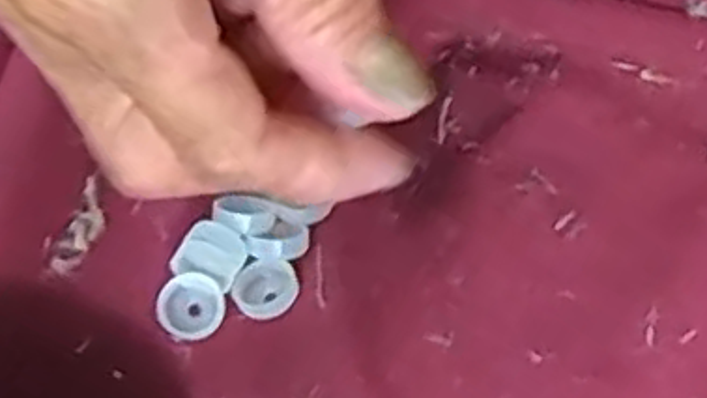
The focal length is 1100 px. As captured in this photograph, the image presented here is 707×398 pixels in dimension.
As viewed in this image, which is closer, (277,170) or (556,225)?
(277,170)

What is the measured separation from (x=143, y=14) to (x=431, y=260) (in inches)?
3.85

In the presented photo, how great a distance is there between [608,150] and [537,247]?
0.096ft

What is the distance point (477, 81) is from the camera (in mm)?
269

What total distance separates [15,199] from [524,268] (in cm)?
11.8

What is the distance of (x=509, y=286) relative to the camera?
24.0cm

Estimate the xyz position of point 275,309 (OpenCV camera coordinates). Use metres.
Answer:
(-0.020, 0.028, 0.279)

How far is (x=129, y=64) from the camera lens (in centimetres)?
18.8

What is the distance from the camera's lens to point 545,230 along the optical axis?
0.24 metres

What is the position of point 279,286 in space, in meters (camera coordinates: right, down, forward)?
(-0.019, 0.023, 0.284)

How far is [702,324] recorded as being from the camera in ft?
0.76

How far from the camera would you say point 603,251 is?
0.24 m

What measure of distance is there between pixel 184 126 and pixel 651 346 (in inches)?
4.26

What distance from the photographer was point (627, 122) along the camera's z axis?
25.3 cm

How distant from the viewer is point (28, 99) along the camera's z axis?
256 millimetres

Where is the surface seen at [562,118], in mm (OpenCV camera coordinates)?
(49, -19, 256)

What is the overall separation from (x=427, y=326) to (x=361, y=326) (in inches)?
0.73

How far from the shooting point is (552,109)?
0.26 meters

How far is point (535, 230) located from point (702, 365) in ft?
0.15

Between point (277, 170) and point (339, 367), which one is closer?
point (277, 170)

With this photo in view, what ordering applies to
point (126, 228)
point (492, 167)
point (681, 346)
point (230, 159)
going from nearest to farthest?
point (230, 159), point (681, 346), point (492, 167), point (126, 228)

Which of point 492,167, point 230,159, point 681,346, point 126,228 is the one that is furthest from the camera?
point 126,228
